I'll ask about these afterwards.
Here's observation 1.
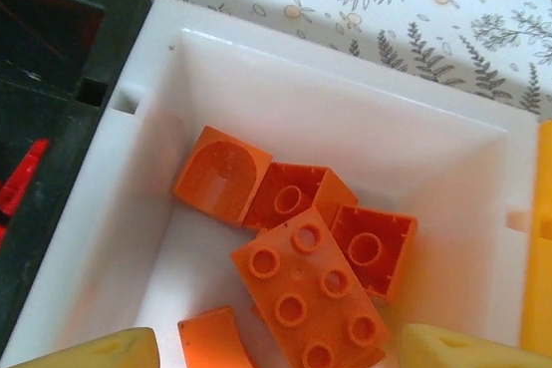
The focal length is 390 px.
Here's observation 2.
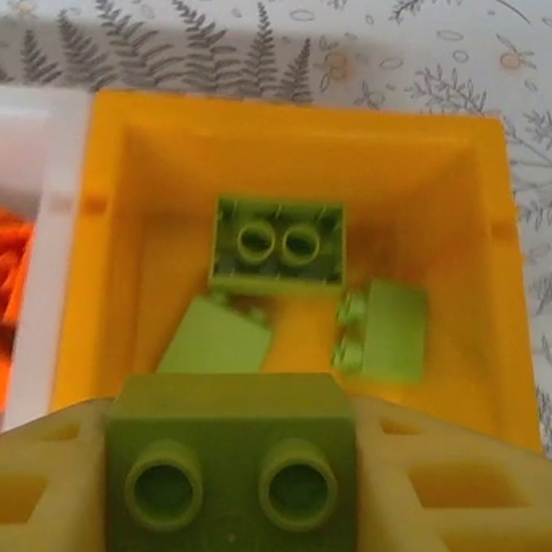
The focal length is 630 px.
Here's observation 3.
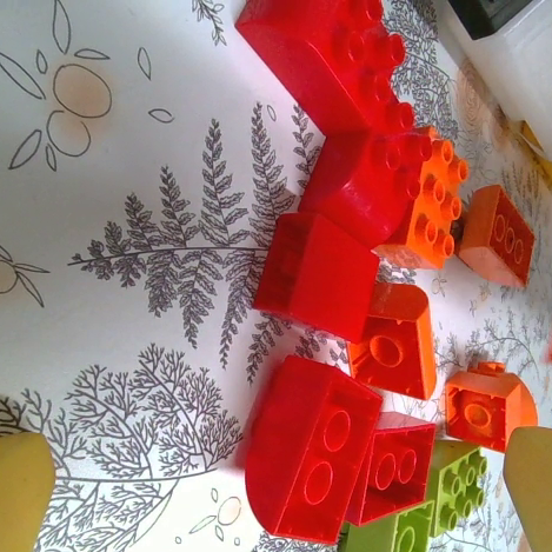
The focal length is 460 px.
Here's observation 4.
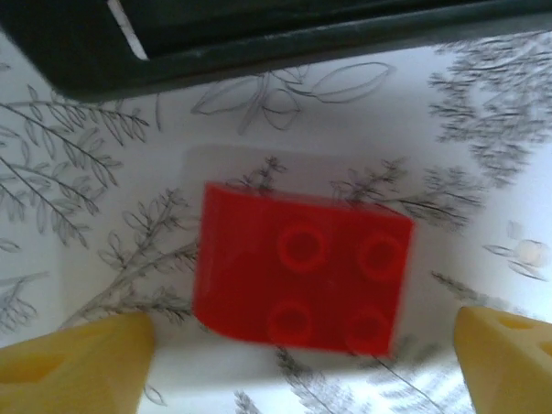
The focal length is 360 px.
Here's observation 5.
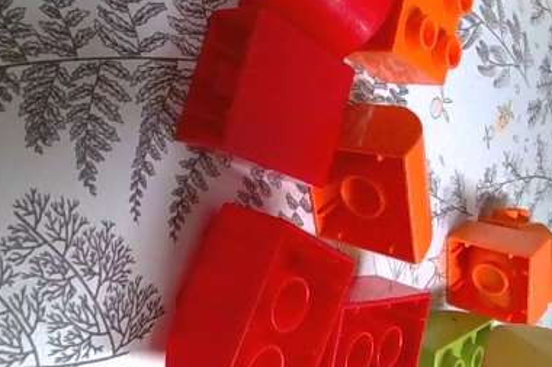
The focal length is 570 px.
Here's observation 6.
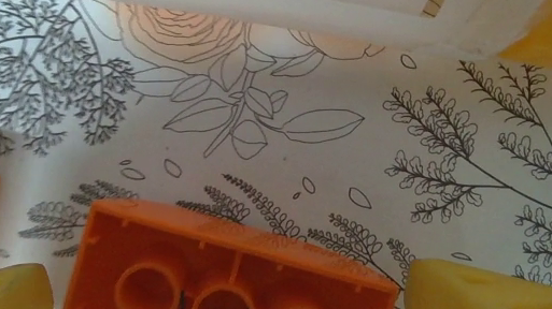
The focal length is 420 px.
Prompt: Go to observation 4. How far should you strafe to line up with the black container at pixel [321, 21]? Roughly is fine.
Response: right: 2 mm

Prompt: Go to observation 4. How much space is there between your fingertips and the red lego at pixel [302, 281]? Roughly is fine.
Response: 25 mm

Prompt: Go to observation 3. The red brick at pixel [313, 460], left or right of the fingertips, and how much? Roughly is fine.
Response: right: 11 mm

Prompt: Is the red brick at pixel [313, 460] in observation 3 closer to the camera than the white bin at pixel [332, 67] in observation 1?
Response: no

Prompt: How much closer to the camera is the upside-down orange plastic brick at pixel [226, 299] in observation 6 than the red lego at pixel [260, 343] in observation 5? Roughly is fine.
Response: 33 mm

